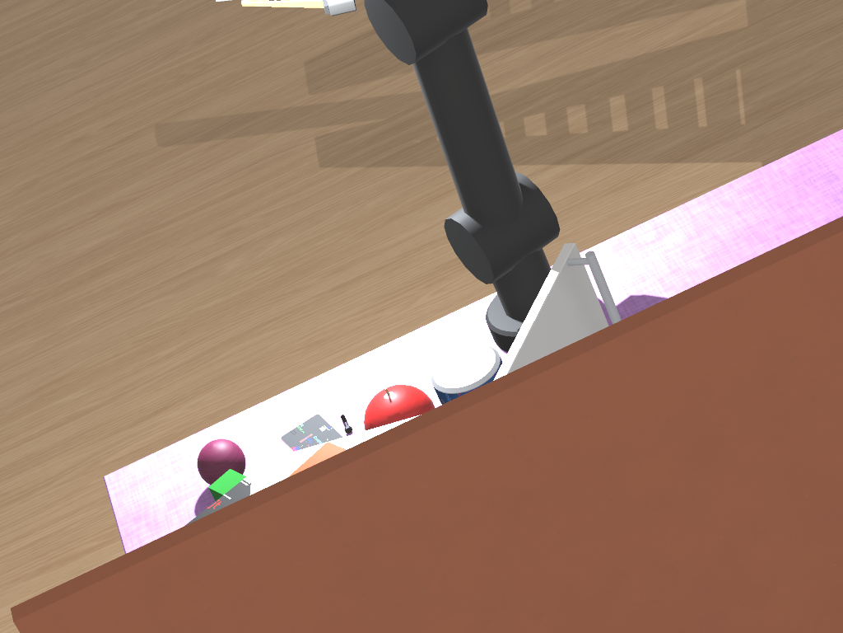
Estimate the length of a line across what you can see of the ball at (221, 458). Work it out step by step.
True size ≈ 5.5 cm
Edges: (198, 466), (243, 452)
Apparent size = √((243 - 198)² + (466 - 452)²) = 47 px
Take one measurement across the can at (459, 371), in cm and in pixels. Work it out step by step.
True size ≈ 8.4 cm
Edges: (433, 384), (498, 353)
Apparent size = √((498 - 433)² + (384 - 353)²) = 72 px
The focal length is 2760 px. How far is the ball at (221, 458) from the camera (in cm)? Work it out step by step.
Distance from the camera = focal length × true size / apparent size = 2760 × 5.5 / 47 = 323.0 cm
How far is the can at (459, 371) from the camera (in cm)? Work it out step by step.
Distance from the camera = focal length × true size / apparent size = 2760 × 8.4 / 72 = 322.0 cm
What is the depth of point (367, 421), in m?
3.130
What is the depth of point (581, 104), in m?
5.457
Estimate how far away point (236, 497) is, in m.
3.053
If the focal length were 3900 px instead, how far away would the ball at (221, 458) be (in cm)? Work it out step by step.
Distance from the camera = focal length × true size / apparent size = 3900 × 5.5 / 47 = 456.4 cm
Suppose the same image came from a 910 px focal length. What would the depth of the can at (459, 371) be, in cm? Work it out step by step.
Distance from the camera = focal length × true size / apparent size = 910 × 8.4 / 72 = 106.2 cm
